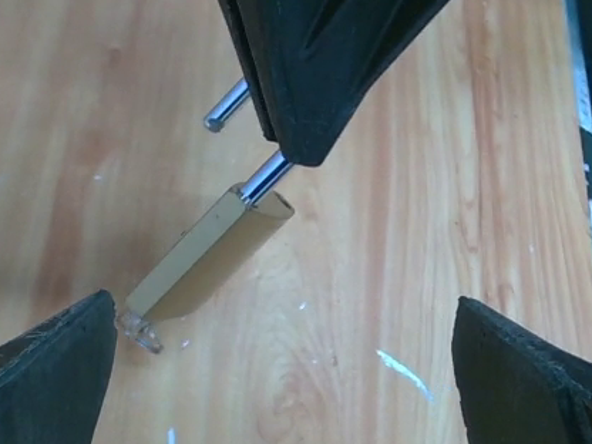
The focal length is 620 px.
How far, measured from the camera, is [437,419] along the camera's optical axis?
27.4 centimetres

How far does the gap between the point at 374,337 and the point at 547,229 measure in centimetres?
11.9

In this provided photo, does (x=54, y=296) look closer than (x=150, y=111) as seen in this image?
Yes

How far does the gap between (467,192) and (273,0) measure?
0.689 ft

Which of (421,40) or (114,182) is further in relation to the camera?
(421,40)

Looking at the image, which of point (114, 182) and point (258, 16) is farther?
point (114, 182)

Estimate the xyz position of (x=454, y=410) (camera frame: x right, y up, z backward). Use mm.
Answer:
(72, -86, -278)

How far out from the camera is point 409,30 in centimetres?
15.9

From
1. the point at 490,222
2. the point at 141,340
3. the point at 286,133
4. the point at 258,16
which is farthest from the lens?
the point at 490,222

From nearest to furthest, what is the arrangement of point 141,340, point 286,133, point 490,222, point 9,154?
point 286,133
point 141,340
point 9,154
point 490,222

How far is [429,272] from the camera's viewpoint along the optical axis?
299 millimetres

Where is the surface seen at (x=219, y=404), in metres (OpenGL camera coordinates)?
(-0.031, -0.075, -0.250)

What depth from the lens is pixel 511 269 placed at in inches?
12.31

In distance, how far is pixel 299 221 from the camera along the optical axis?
29.0 centimetres

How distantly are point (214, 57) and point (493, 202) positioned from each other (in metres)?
0.162

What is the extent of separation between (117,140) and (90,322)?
16.6cm

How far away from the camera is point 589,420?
3.26 inches

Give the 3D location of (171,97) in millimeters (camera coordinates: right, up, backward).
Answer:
(-60, 59, -294)

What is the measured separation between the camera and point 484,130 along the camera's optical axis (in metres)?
0.340

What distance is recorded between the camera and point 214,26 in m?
0.315

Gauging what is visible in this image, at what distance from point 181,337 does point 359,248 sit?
0.307 ft

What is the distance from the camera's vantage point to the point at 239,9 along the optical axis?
154 mm

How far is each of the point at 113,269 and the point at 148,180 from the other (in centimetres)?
4.4
